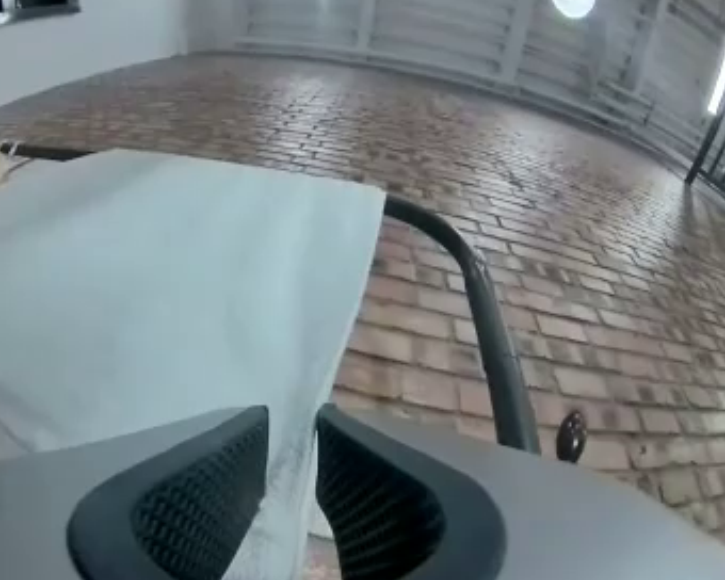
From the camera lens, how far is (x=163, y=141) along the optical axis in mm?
861

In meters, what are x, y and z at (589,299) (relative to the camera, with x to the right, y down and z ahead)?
(0.527, 0.034, 0.703)

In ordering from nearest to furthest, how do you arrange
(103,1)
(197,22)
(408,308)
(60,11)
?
(408,308) < (60,11) < (103,1) < (197,22)

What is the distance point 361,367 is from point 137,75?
2.575m

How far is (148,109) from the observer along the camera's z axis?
1087 mm

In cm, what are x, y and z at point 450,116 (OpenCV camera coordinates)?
(57.4, -102.9, 179.3)

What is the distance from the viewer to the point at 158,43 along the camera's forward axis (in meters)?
2.272

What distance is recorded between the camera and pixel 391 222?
2.465 feet

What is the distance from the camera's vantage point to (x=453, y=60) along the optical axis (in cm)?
367.6

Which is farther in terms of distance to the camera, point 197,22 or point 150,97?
point 197,22

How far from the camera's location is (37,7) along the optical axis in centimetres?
90.6

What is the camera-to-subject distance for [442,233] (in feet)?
1.162

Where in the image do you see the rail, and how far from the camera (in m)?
(485, 320), 0.261 m

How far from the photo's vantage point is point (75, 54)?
141.9cm

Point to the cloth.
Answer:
(139,276)

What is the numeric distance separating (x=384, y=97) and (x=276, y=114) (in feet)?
3.138

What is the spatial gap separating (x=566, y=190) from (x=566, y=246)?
52.2cm

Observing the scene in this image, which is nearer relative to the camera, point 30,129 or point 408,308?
point 408,308

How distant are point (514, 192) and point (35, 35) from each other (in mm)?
2991
